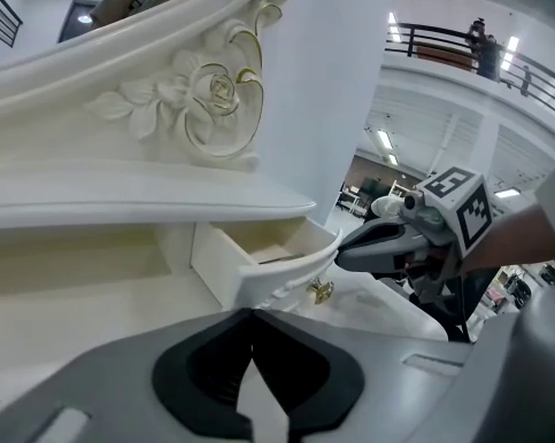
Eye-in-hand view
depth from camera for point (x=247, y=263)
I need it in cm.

roughly 11.5 cm

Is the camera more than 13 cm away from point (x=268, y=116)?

yes

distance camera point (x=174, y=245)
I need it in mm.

roughly 143 mm

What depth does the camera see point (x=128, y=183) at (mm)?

roughly 96 mm

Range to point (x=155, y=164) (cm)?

roughly 16.2 cm

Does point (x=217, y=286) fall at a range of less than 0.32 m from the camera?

yes

